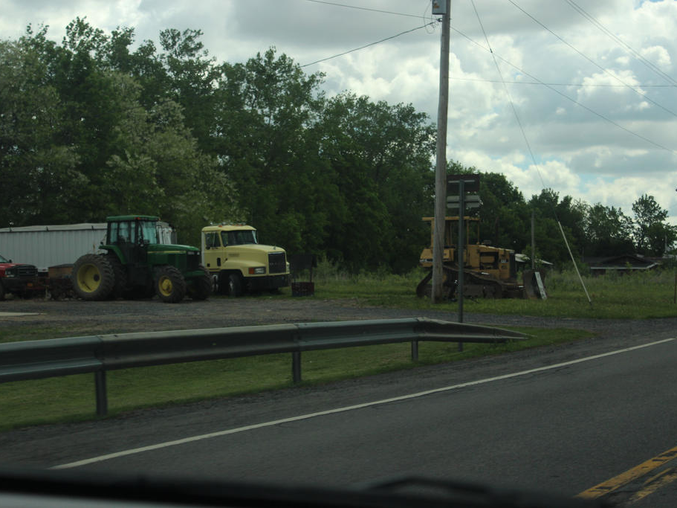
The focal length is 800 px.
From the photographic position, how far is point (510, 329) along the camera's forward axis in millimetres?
19315

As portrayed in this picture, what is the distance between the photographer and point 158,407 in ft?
29.7

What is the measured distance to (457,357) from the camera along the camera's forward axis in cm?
1384

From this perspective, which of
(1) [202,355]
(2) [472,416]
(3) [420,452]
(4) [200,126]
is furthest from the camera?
(4) [200,126]

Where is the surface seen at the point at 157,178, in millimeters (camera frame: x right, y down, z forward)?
(-10969, -4560, 48361)

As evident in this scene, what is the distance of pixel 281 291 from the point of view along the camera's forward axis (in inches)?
1365

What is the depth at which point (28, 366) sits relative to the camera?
26.9ft

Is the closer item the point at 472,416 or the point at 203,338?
the point at 472,416

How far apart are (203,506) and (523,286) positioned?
28.5 m

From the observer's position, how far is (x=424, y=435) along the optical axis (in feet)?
23.7

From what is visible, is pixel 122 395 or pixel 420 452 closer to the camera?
pixel 420 452

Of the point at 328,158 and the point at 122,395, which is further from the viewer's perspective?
the point at 328,158

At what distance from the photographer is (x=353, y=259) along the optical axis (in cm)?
7601

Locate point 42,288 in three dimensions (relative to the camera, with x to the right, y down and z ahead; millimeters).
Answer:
(-12109, 1430, 32575)

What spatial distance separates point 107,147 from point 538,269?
110 ft

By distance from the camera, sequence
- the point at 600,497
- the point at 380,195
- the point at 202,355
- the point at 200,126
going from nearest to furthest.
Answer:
the point at 600,497 → the point at 202,355 → the point at 200,126 → the point at 380,195

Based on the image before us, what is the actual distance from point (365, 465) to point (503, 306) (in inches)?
800

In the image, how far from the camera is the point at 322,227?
68495 millimetres

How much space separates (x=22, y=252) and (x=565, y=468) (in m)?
33.2

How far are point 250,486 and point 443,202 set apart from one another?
2535 cm

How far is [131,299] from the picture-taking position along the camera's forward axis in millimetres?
31185

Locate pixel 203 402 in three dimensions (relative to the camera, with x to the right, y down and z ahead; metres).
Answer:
(-1.60, 1.76, 9.45)

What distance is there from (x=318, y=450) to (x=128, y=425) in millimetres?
2369
